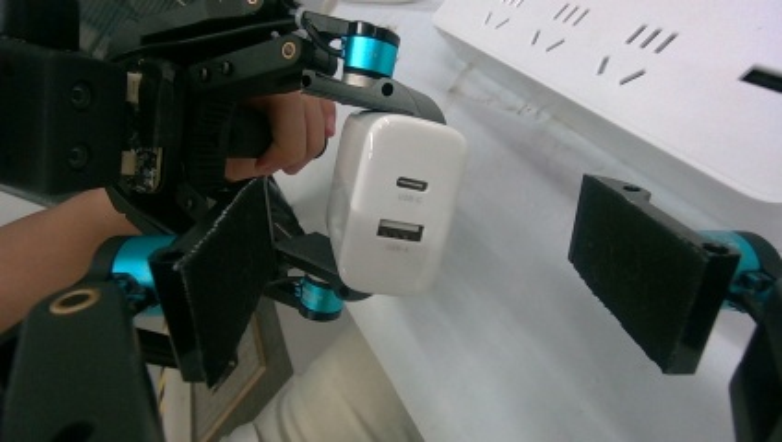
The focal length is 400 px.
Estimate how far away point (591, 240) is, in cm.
9.9
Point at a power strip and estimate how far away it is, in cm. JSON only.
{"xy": [626, 83], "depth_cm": 13.6}
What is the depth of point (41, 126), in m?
0.119
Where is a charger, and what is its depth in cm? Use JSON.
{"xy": [397, 216], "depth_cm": 10.3}
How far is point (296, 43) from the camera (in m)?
0.121
